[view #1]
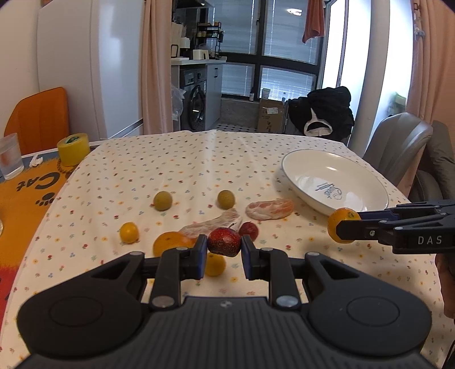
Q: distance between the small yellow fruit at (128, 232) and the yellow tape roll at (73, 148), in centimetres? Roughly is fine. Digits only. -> 29
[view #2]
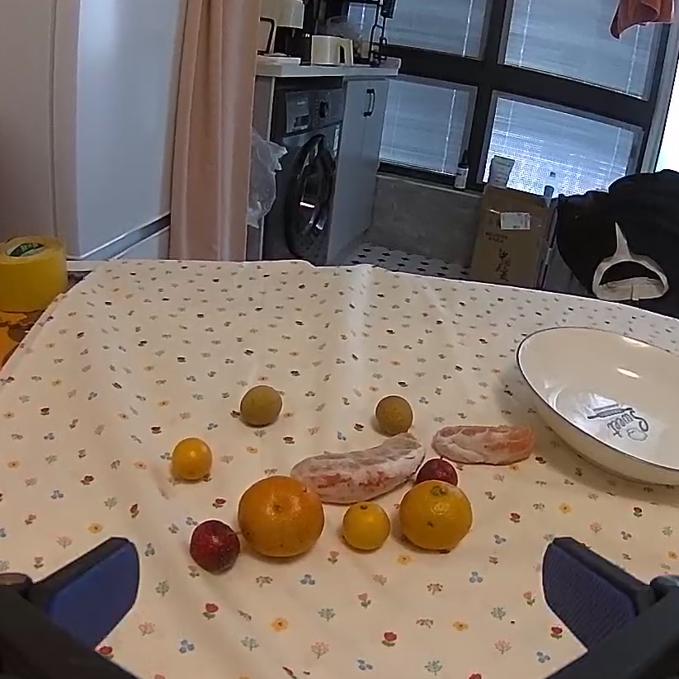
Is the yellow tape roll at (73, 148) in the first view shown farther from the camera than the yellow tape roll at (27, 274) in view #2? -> No.
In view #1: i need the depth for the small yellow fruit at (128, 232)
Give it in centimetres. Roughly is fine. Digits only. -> 23
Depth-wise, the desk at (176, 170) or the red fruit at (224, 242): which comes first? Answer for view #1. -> red fruit
